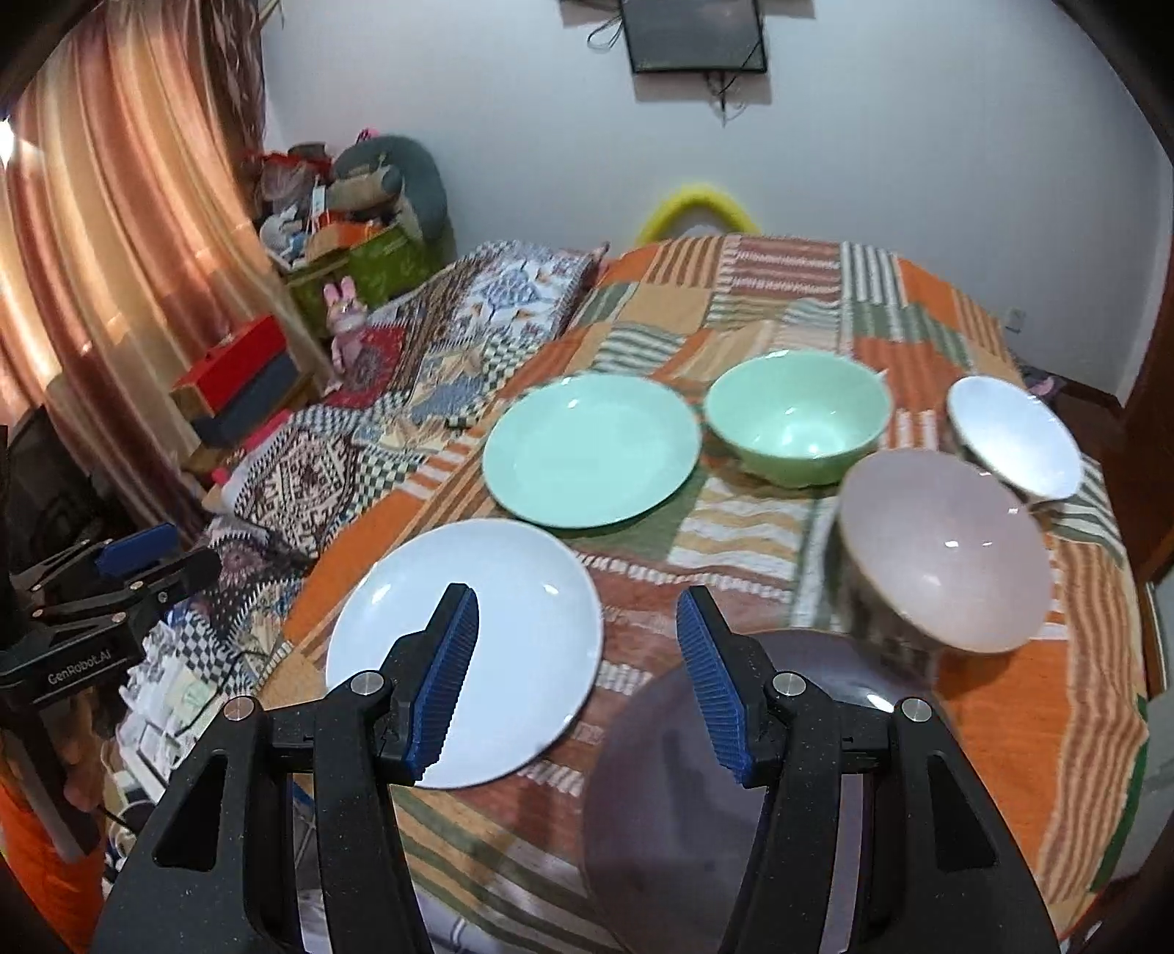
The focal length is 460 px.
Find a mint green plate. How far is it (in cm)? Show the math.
Position in the image: (593, 448)
Edge pixels: (484, 472), (699, 427)
Size in the image = sqrt((699 - 484)**2 + (472 - 427)**2) = 220 px
True size ~ 18.4 cm
Distance from the camera = focal length * true size / size in the image = 460 * 18.4 / 220 = 38.5 cm
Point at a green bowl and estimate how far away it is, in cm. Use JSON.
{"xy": [800, 415], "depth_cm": 34.8}
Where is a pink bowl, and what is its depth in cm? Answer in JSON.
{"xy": [935, 534], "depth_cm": 23.1}
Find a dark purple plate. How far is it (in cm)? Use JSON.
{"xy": [670, 826], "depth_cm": 15.9}
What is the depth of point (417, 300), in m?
0.827
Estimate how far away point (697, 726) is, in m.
0.195
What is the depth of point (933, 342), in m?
0.413
